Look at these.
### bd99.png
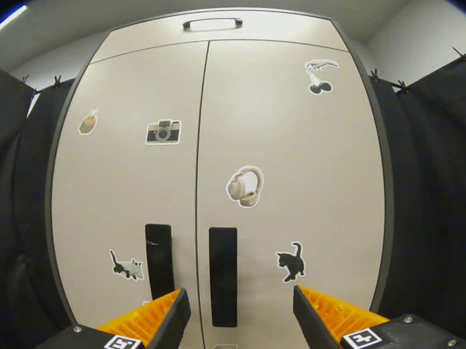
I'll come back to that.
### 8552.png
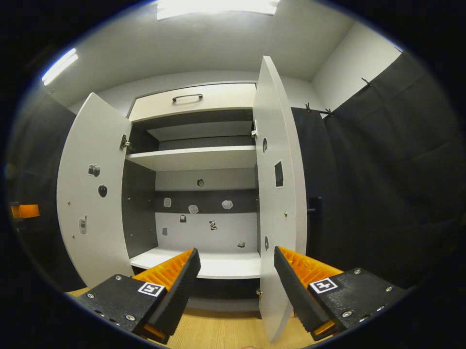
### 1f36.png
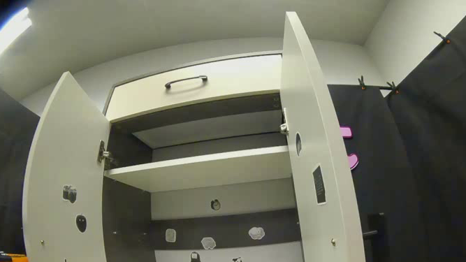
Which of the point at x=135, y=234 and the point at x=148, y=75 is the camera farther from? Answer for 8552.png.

The point at x=148, y=75.

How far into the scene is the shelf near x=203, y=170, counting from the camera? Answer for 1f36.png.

Approx. 393 mm.

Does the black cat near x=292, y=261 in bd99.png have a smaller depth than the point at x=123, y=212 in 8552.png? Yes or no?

Yes.

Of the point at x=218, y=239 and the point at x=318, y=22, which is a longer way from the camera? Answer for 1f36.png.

The point at x=318, y=22.

